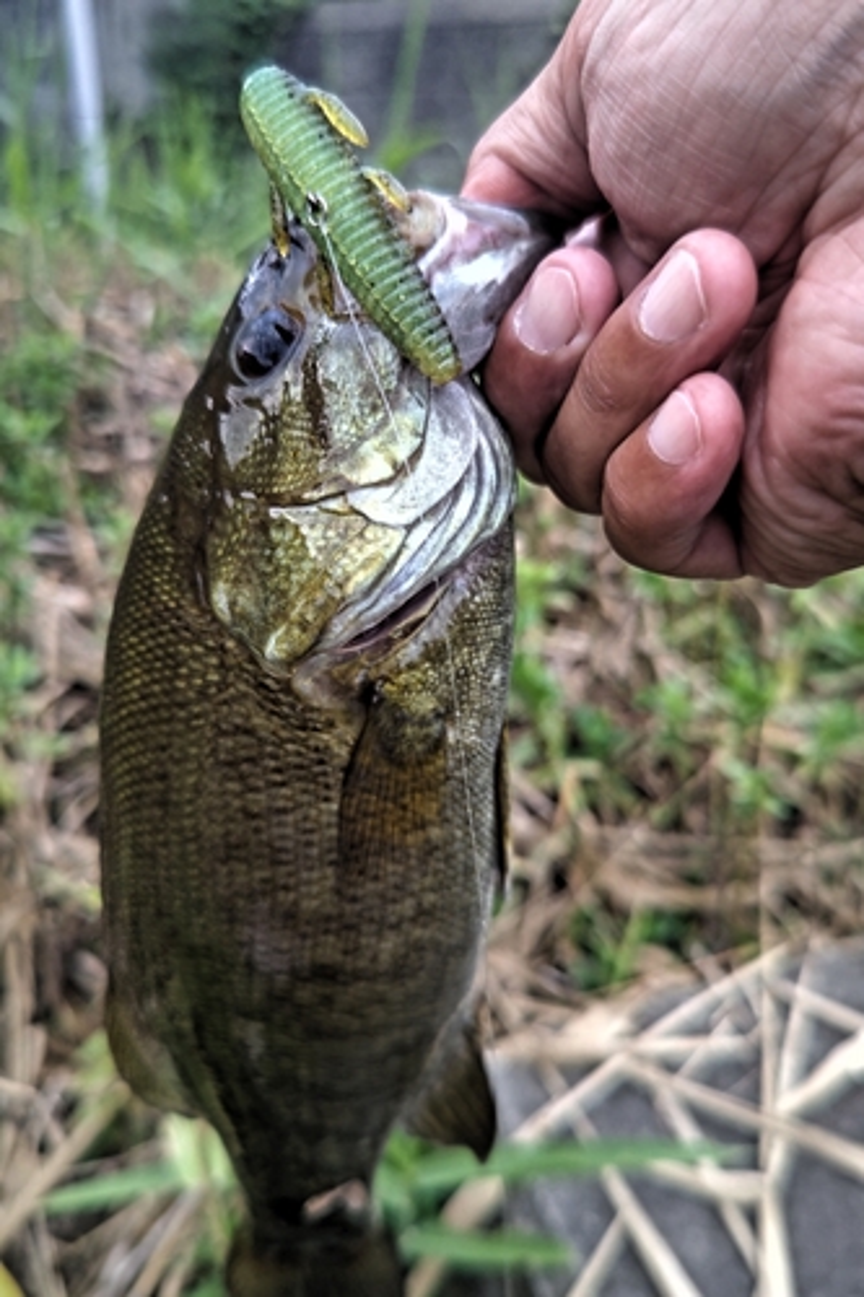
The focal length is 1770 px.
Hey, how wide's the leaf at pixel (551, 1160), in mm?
12 millimetres
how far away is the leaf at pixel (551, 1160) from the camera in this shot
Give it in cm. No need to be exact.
76 centimetres
